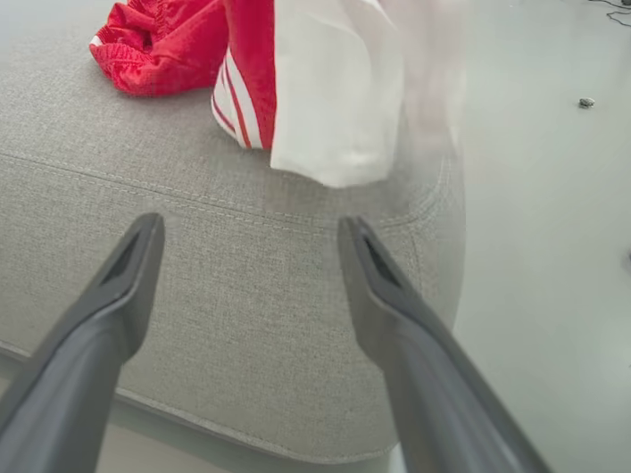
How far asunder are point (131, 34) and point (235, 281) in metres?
0.232

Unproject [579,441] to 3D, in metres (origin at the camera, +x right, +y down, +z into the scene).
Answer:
(0.294, 0.230, 0.554)

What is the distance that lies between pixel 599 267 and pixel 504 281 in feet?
0.584

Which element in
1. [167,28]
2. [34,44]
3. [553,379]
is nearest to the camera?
[167,28]

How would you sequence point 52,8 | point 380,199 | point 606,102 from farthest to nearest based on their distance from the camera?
point 606,102 → point 52,8 → point 380,199

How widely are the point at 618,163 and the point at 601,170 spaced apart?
0.073 m

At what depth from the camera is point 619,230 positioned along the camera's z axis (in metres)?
0.880

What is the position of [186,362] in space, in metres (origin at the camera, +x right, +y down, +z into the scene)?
(-0.096, 0.096, 0.326)

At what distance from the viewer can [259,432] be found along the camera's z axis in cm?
36.7

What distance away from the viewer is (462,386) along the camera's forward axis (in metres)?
0.070

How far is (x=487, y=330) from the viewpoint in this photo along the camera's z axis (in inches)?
25.85

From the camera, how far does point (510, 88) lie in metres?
1.391

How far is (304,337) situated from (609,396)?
496 mm

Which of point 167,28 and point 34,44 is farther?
point 34,44

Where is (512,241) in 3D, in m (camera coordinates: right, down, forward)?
(0.332, 0.006, 0.814)

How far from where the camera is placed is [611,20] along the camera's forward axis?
2231 millimetres

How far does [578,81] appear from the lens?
59.18 inches

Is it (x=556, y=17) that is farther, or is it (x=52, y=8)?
(x=556, y=17)

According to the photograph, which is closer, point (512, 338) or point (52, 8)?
point (512, 338)

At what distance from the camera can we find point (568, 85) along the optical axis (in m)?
1.470

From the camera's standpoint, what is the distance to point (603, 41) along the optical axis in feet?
6.307

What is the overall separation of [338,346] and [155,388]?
175 millimetres

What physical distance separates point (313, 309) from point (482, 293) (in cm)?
49.3
